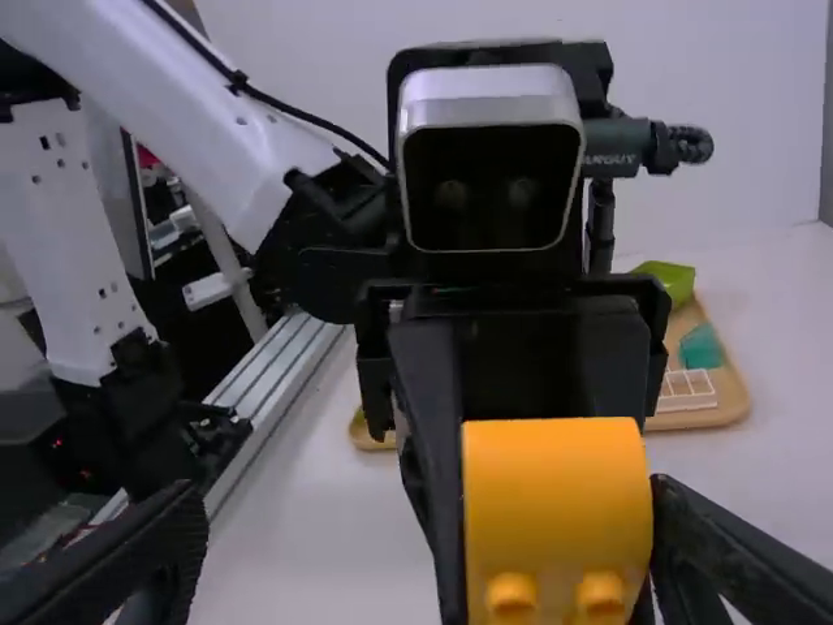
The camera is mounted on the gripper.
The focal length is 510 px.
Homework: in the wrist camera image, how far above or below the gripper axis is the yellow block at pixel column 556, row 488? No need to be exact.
13 mm up

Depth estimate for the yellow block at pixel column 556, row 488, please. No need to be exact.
81 mm

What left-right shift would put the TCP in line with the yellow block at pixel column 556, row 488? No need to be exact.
21 mm right

